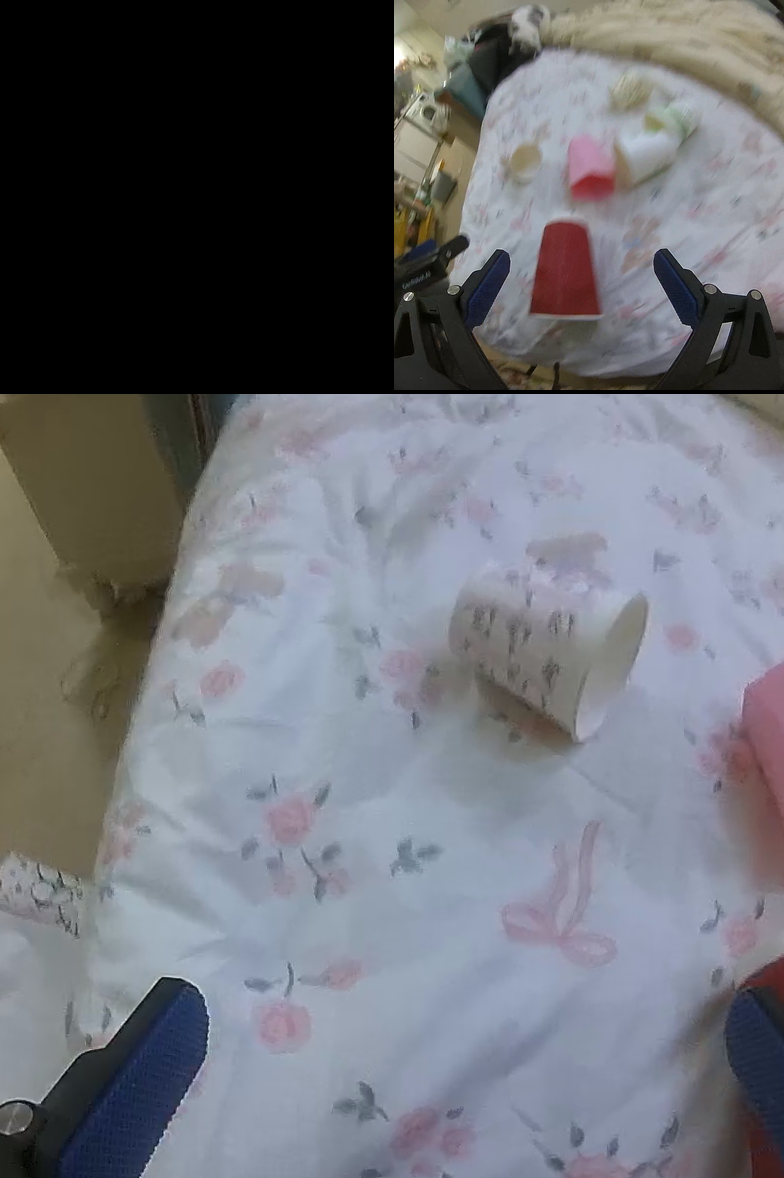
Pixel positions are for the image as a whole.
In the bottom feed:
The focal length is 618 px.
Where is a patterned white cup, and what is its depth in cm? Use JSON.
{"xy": [547, 645], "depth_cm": 24.3}
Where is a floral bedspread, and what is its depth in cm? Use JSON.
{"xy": [422, 810], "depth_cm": 26.1}
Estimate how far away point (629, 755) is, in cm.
28.3
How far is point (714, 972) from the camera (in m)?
0.24
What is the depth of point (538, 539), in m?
0.35
